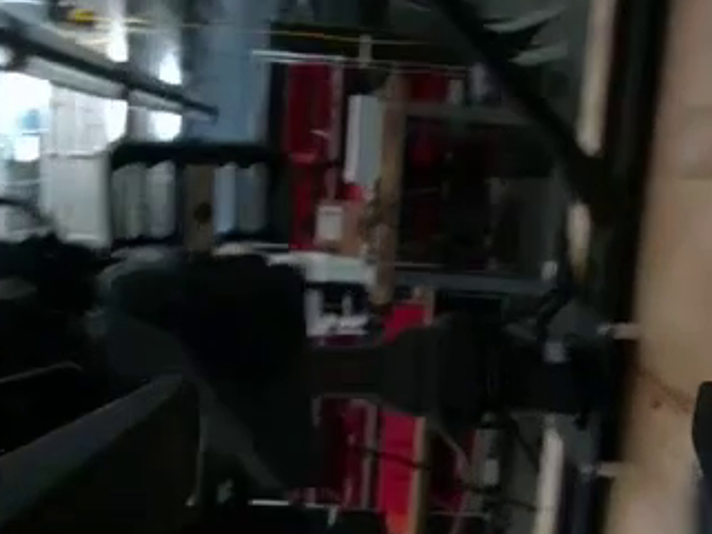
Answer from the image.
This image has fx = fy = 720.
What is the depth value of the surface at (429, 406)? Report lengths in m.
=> about 0.526 m
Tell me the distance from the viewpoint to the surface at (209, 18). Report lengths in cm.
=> about 459.8 cm
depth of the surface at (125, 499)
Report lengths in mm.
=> about 82 mm
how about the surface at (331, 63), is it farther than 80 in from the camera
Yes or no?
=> yes
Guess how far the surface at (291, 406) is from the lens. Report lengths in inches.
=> about 7.2 in
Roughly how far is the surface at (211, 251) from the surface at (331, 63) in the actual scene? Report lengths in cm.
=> about 357.2 cm
